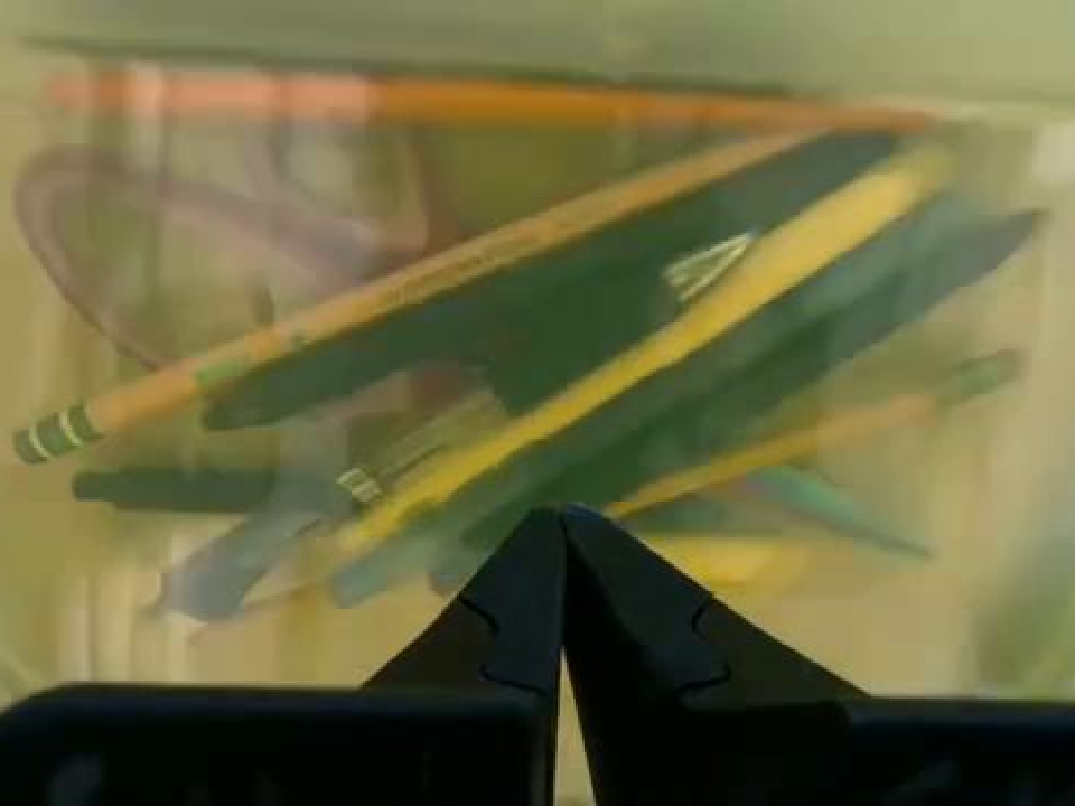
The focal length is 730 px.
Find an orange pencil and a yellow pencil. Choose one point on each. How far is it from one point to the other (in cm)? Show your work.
Orange pencil: pixel (292, 97), depth ≈ 15.3 cm
Yellow pencil: pixel (124, 406), depth ≈ 17.3 cm
Offset across the image ≈ 7.9 cm
Depth offset = 17.3 - 15.3 = 2.0 cm
Distance = √(offset across the image² + depth offset²) = √(7.9² + 2.0²) = 8.1 cm
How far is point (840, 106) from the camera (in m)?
0.15
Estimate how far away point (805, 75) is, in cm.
15.1
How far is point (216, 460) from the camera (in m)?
0.18
